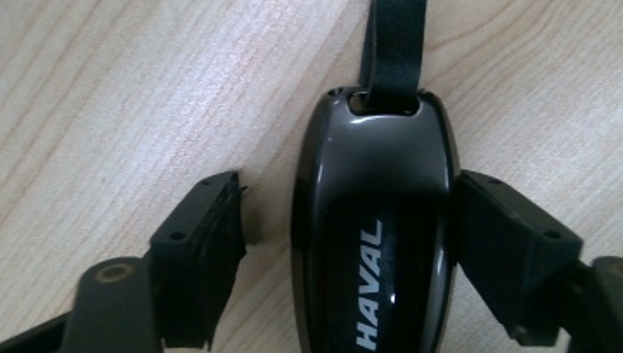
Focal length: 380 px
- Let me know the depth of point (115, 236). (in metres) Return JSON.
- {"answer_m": 0.105}
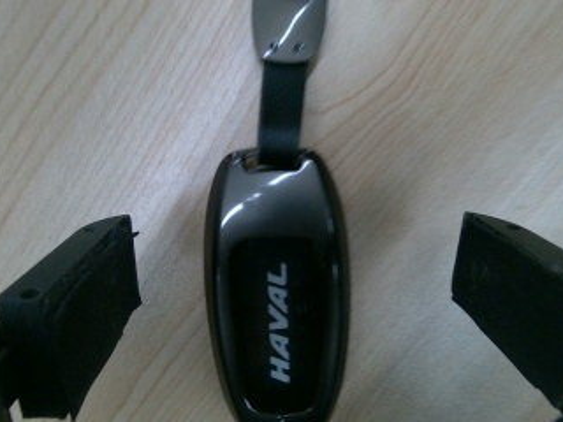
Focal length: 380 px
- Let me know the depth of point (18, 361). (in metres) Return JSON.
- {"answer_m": 0.058}
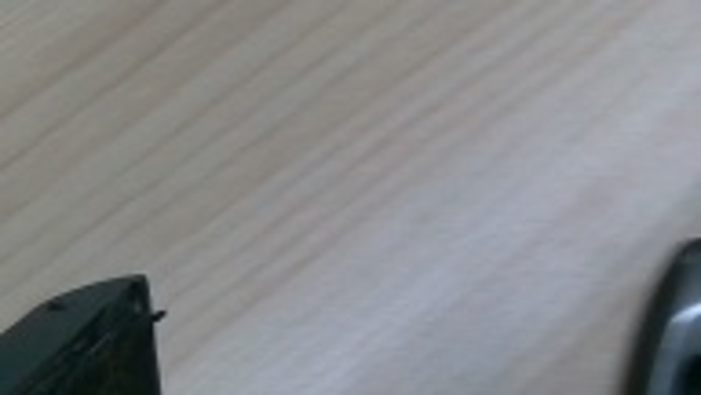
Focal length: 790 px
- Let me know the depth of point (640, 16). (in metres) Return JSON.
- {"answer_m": 0.174}
